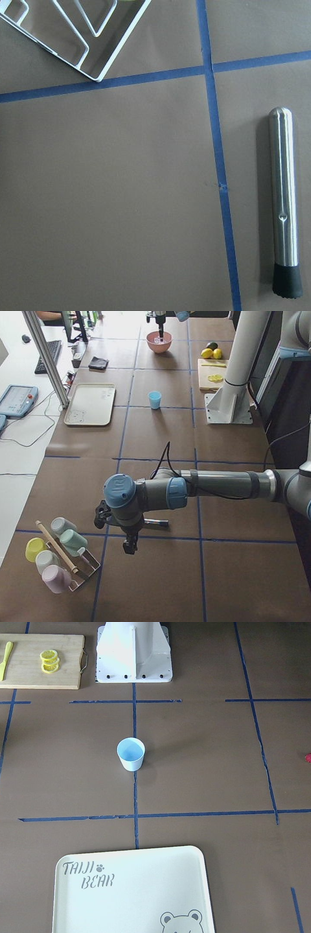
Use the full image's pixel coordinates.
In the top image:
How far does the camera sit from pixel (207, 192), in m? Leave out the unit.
0.342
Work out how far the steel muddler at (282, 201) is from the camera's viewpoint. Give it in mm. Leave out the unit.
324
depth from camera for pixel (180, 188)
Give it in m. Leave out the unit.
0.341
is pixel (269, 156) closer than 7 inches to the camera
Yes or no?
no
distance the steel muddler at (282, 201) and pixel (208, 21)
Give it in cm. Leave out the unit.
21.1
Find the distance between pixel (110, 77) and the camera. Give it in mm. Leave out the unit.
332
